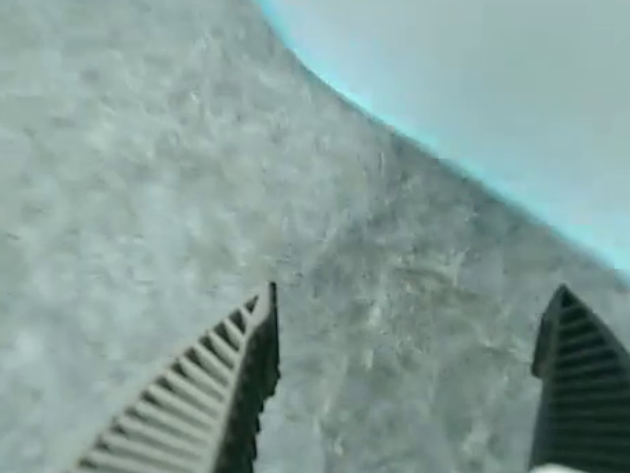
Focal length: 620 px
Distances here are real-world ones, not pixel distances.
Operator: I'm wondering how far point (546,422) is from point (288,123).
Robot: Roughly 127 millimeters
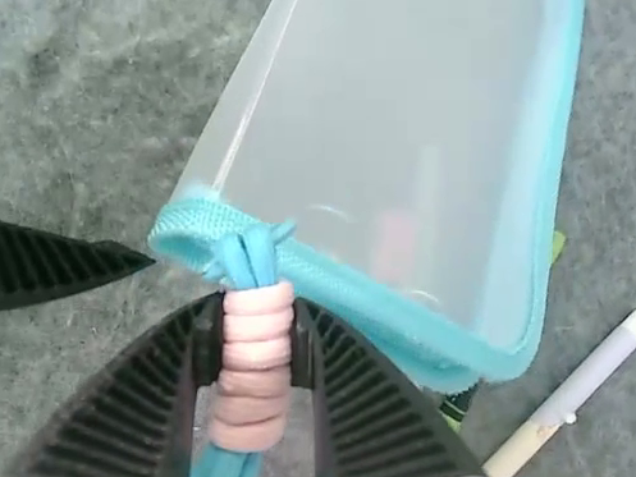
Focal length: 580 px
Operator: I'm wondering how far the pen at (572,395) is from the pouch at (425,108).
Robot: Roughly 154 millimeters
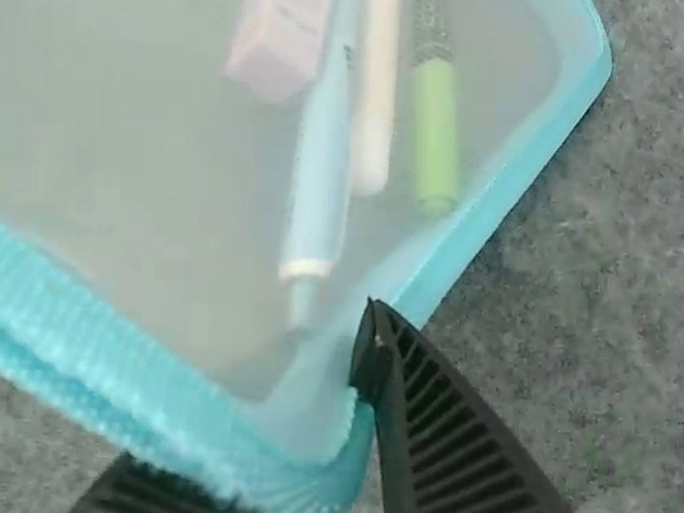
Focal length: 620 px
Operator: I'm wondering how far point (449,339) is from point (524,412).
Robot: Roughly 36 millimeters
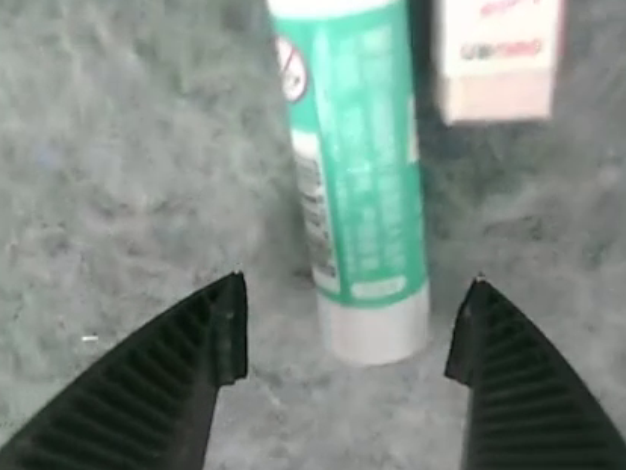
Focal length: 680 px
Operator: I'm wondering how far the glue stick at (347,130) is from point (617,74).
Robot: Roughly 51 millimeters
